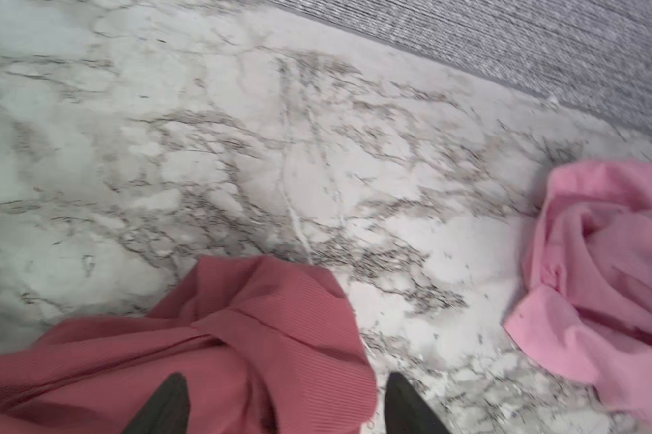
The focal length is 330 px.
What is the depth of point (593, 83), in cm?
51.7
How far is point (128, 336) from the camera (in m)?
0.191
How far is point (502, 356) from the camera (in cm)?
30.9
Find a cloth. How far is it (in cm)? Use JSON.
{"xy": [625, 319], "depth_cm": 28.9}
